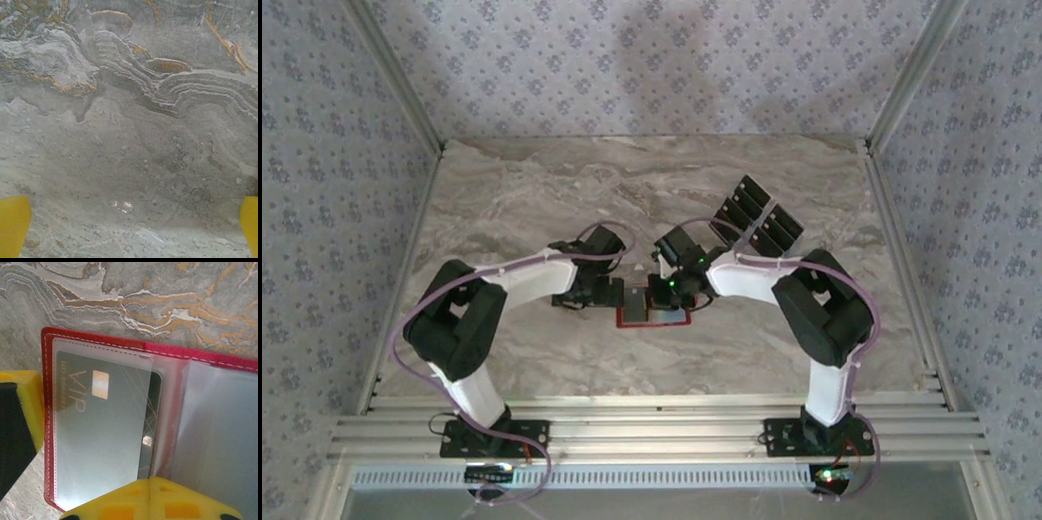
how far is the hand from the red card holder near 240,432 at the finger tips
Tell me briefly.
4.3 cm from the fingertips.

